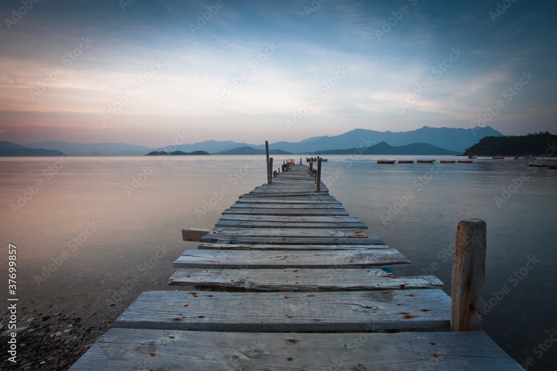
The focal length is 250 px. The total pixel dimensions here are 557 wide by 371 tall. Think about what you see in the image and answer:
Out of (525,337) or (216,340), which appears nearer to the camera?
(216,340)

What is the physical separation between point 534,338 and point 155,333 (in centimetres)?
572

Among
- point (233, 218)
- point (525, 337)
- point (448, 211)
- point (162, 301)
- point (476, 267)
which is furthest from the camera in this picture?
point (448, 211)

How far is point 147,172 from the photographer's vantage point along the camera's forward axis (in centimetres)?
4069

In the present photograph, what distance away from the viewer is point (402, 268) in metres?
7.09

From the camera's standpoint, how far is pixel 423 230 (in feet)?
33.1

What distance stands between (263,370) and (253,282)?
1254 millimetres

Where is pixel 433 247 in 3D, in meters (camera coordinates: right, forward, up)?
(5.01, 8.17, -2.01)

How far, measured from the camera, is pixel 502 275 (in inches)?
247

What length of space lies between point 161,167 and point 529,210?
195 feet

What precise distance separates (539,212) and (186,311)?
17441 millimetres

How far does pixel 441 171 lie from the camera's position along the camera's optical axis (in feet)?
149

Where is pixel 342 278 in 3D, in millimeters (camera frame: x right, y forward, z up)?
(796, 3146, -1158)

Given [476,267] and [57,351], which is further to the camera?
[57,351]

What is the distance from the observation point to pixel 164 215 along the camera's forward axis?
41.5ft

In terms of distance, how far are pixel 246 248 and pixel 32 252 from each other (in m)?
7.59

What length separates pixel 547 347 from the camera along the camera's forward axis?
3965mm

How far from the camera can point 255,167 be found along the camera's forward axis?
60.5 meters

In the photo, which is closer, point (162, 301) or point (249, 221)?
point (162, 301)

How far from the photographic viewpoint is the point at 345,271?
3.36 metres

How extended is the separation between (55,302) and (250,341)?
16.2 ft

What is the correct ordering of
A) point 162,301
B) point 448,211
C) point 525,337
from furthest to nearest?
1. point 448,211
2. point 525,337
3. point 162,301

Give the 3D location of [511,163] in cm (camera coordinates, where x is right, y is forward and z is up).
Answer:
(6682, 7244, 632)
